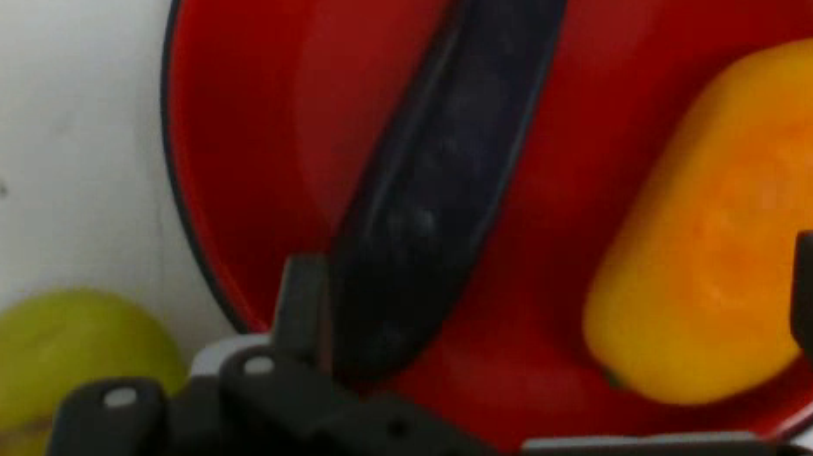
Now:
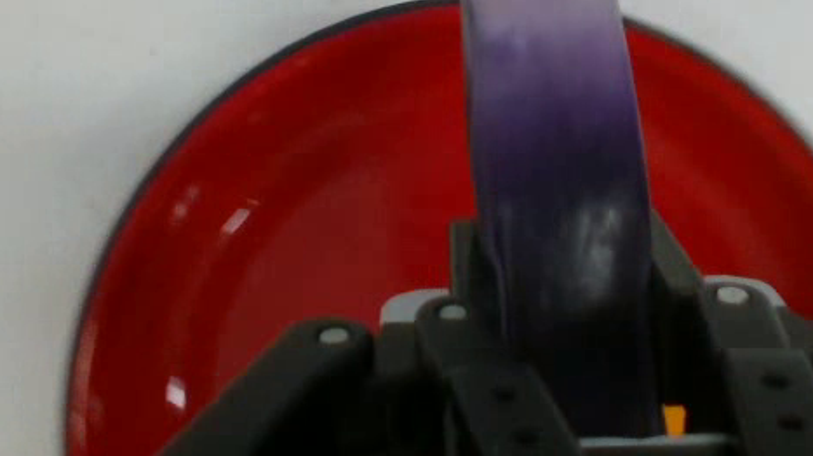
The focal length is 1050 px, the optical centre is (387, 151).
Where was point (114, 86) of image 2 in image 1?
out of view
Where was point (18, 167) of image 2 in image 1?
out of view
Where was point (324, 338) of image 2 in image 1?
on the gripper
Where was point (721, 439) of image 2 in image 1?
on the gripper
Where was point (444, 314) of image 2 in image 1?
on the gripper
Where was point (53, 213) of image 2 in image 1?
out of view
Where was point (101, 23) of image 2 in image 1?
out of view
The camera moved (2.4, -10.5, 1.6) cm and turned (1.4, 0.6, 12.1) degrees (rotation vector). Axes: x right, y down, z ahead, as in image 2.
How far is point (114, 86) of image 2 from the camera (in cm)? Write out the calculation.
Match in image 1: out of view, so can't triangulate
Depth ≈ 35.3 cm
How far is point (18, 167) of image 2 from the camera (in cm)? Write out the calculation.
Match in image 1: out of view, so can't triangulate
Depth ≈ 35.3 cm
